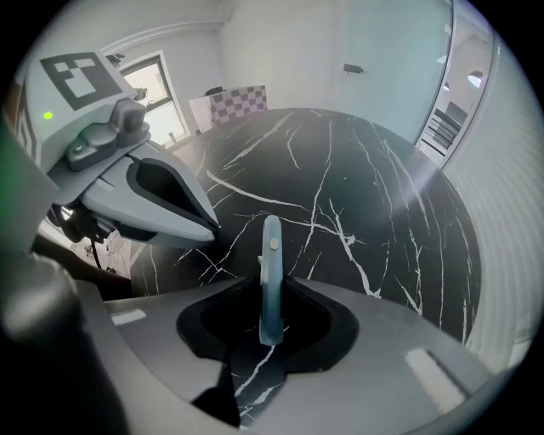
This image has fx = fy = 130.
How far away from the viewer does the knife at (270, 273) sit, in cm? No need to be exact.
The camera is 10 cm from the knife at (270, 273).

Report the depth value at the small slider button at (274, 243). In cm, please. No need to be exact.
Around 11 cm.

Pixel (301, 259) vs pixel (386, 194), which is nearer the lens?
Pixel (301, 259) is closest.

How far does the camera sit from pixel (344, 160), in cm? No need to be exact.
Maybe 21 cm.

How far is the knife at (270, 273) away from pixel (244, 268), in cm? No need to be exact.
About 3 cm apart.

